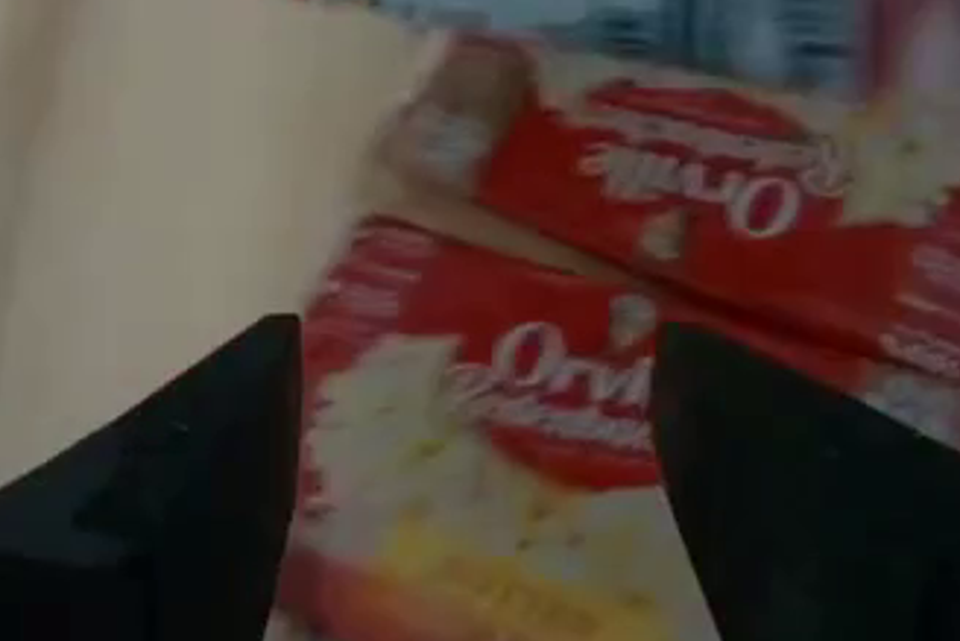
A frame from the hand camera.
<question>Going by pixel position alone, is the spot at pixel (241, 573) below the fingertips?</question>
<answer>Yes.</answer>
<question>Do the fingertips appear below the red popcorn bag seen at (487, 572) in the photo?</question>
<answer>No.</answer>
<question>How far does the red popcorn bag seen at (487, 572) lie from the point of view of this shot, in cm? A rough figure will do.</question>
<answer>19 cm.</answer>
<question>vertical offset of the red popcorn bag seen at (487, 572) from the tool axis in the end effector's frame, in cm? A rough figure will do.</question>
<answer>Down 8 cm.</answer>
